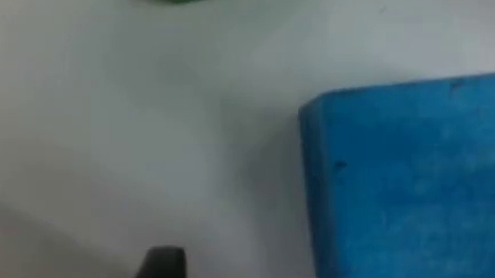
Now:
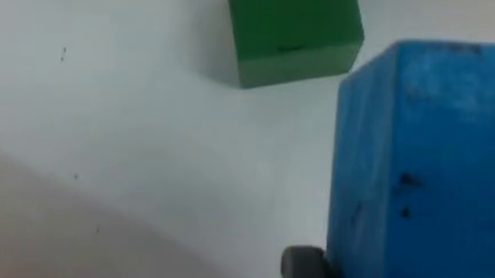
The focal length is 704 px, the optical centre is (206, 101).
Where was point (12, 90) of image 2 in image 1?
out of view
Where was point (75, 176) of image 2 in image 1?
out of view
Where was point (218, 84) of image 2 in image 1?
out of view
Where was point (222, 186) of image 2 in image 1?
[149, 154]
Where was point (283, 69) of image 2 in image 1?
out of view
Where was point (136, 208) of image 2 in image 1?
[18, 193]
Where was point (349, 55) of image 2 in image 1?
out of view
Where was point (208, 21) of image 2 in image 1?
out of view
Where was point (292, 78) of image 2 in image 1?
out of view
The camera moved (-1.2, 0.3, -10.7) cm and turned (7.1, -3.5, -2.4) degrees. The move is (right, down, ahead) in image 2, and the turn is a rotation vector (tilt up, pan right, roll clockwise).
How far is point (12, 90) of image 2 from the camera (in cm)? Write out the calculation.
Same point in image 1: out of view, so can't triangulate
Estimated depth ≈ 32.5 cm
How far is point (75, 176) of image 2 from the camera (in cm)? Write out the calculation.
Same point in image 1: out of view, so can't triangulate
Estimated depth ≈ 31.3 cm
